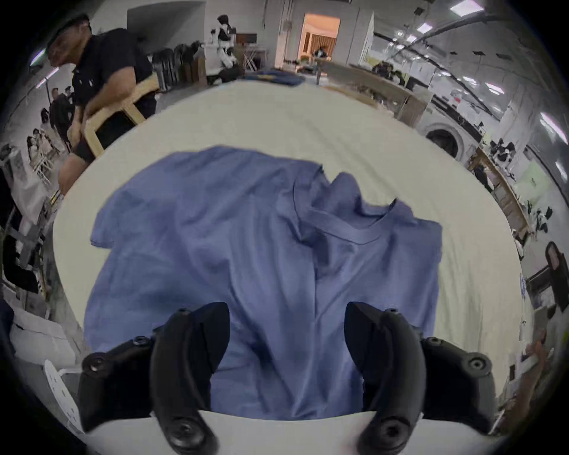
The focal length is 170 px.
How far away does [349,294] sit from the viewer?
15.8 cm

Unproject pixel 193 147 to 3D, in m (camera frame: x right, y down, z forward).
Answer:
(-0.160, -0.143, 0.248)

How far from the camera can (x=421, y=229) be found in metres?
0.210

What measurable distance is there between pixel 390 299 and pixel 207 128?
42.0 cm

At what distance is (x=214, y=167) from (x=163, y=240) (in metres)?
0.118

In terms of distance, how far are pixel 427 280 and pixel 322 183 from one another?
20.0 cm

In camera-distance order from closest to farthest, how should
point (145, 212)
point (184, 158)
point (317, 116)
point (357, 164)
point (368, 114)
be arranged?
point (145, 212) < point (184, 158) < point (357, 164) < point (317, 116) < point (368, 114)

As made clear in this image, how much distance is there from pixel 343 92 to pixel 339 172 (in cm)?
163.9

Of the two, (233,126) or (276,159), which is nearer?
(276,159)

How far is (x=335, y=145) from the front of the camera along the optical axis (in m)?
0.300

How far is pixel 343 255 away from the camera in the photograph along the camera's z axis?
0.173 meters

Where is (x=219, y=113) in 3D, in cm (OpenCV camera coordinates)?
(-15.8, -27.5, 32.8)

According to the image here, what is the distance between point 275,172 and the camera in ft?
0.716

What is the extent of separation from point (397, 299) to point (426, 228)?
137 millimetres

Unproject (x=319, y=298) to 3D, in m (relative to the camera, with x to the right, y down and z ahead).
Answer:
(0.033, 0.068, 0.150)

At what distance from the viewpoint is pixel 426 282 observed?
0.547ft

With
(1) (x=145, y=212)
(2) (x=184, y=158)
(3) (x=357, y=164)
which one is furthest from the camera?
(3) (x=357, y=164)

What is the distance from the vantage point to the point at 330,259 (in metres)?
0.168

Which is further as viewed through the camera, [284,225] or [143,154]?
[143,154]

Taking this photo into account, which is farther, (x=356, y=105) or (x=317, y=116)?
(x=356, y=105)

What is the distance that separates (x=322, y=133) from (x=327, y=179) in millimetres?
163

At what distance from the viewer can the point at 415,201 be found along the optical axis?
25.3 centimetres

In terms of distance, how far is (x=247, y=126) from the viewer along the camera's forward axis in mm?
300
